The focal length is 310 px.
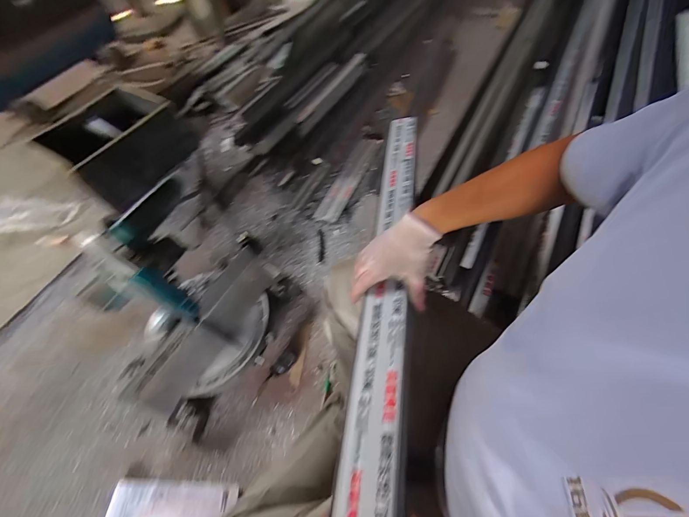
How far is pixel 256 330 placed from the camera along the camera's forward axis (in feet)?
2.695

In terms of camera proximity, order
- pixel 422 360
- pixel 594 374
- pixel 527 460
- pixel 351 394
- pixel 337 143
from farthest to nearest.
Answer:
pixel 337 143
pixel 422 360
pixel 351 394
pixel 527 460
pixel 594 374

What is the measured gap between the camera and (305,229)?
107.1 cm

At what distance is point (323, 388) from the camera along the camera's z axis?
81.4cm

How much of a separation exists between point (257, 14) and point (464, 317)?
6.998 feet

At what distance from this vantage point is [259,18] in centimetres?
184.7

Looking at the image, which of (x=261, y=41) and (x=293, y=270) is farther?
(x=261, y=41)

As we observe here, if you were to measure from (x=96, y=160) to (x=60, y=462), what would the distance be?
0.935 m

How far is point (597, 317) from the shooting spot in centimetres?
21.8

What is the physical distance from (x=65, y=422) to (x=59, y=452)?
73mm

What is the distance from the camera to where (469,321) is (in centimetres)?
54.1

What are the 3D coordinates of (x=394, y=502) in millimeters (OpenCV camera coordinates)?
(51, 252, 322)

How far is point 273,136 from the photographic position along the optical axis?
129.4 centimetres

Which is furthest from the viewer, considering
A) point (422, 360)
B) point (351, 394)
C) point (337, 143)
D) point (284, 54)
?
point (284, 54)

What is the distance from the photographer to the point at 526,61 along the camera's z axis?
1362 millimetres

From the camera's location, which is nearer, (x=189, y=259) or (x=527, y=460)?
(x=527, y=460)

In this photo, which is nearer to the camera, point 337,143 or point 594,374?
point 594,374

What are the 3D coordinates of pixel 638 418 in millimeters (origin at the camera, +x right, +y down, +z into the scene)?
(163, 88, 172)

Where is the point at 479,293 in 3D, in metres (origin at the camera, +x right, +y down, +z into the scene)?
(0.333, 0.087, 0.767)

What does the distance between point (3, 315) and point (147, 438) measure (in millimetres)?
714

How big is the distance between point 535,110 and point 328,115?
0.803 m

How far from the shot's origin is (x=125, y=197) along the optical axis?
3.992 feet

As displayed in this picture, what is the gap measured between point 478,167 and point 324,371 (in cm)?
88.8
